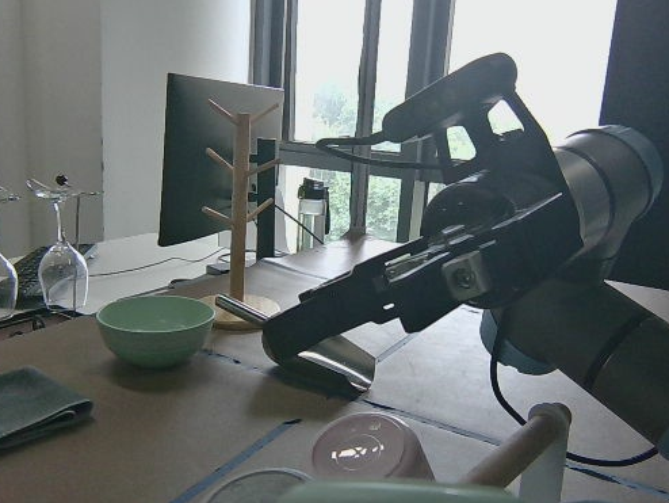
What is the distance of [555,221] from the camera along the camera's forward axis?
277 millimetres

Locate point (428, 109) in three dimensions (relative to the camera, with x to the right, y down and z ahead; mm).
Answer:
(53, -80, 354)

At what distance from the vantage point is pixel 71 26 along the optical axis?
241.4 centimetres

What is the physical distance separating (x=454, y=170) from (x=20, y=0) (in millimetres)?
2625

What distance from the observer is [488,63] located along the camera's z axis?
0.340 meters

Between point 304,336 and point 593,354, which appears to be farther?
point 593,354

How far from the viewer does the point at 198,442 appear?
0.581 m

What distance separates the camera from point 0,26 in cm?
245.6

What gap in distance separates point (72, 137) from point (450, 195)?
8.129ft

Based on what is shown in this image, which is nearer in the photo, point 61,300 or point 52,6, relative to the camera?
point 61,300

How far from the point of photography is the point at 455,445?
1.982ft

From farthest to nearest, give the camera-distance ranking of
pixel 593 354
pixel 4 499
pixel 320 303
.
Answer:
pixel 4 499 > pixel 593 354 > pixel 320 303

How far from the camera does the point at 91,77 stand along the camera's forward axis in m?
2.431

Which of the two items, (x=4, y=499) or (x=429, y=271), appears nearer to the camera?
(x=429, y=271)

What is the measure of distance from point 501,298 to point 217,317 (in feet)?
2.153

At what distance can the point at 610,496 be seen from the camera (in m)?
0.534

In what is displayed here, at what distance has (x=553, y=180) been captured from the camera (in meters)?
0.348

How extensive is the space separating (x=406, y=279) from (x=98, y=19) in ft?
8.009

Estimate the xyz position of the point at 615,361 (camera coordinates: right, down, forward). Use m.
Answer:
(0.181, 0.071, 0.401)

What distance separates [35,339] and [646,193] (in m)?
0.711

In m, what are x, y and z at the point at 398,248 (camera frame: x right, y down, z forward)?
(0.033, -0.001, 0.317)

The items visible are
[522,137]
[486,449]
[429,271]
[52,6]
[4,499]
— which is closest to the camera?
[429,271]

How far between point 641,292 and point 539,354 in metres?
0.911
